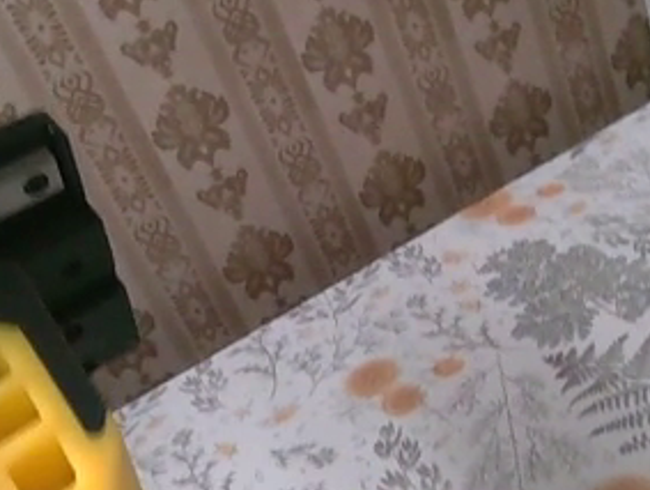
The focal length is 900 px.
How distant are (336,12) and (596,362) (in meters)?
0.378

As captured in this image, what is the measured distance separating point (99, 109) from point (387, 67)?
25.0 centimetres

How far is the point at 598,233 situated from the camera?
0.671 meters

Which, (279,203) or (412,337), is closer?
(412,337)

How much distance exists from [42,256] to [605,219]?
0.549m

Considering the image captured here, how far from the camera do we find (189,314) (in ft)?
2.629

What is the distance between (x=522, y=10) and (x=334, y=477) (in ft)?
1.585

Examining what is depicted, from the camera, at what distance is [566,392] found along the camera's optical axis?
53.7 cm

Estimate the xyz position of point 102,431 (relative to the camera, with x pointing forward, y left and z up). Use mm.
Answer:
(163, 41, -34)

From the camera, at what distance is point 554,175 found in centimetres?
77.4

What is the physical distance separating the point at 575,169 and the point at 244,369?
1.067 ft

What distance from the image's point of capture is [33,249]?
0.208 m

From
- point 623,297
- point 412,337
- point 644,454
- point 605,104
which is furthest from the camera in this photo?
point 605,104

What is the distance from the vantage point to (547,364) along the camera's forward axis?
0.565 m

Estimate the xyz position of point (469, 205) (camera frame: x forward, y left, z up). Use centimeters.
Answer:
(78.5, -12.5, 3.3)

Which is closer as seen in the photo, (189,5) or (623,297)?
(623,297)

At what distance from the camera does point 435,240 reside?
0.756m

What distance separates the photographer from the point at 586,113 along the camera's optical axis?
34.98 inches

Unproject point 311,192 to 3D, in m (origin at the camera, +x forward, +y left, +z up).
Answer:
(0.809, 0.012, 0.046)

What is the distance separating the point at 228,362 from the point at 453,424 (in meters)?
0.230

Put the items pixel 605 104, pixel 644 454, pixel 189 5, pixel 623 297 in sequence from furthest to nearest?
pixel 605 104, pixel 189 5, pixel 623 297, pixel 644 454

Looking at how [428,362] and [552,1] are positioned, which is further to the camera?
[552,1]

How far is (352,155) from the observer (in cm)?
81.3
